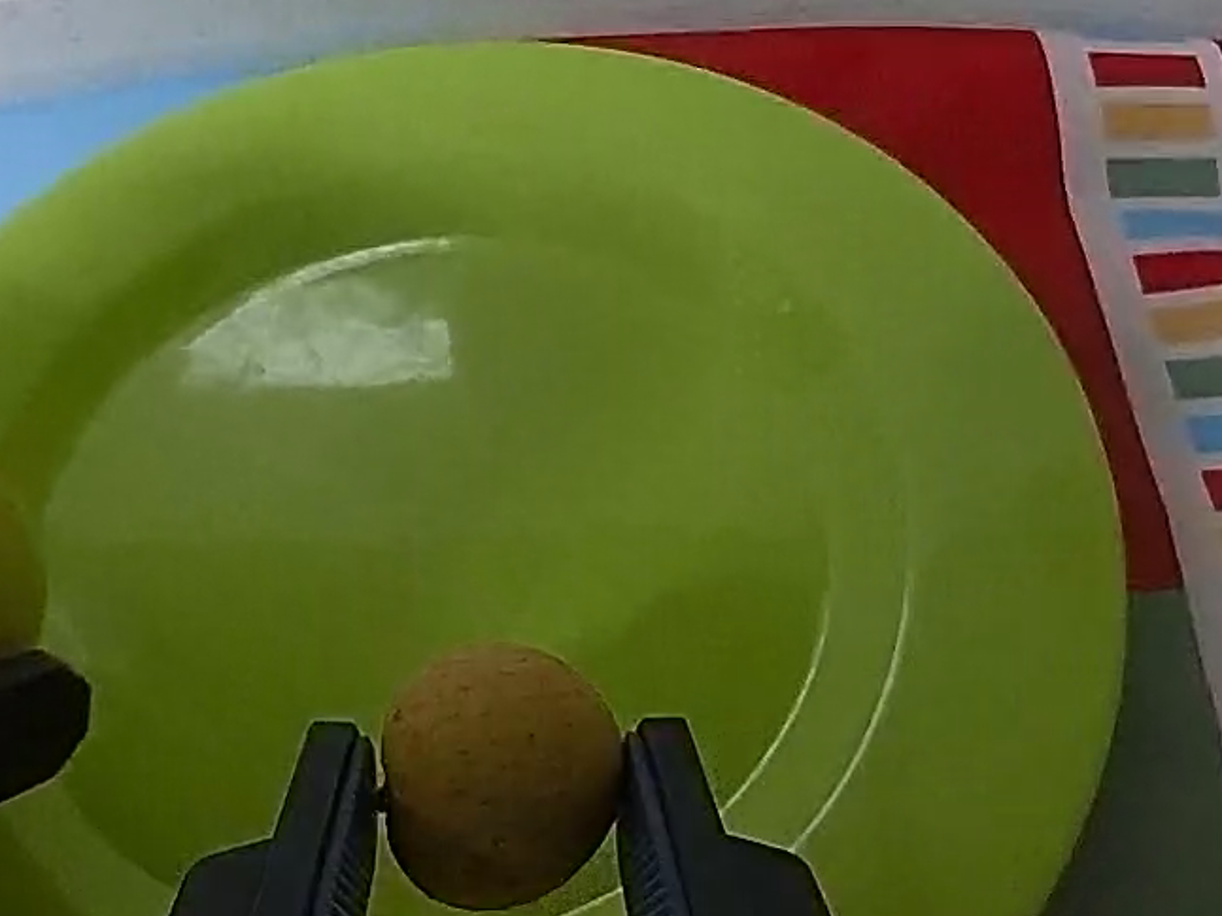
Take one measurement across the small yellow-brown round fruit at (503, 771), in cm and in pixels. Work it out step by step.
Actual size ~ 2.7 cm
Edges: (490, 642), (518, 907)
Size in the image = sqrt((518 - 490)**2 + (907 - 642)**2) = 266 px
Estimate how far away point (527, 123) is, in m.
0.225
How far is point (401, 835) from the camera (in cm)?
11.1
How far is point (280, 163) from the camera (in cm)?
23.0
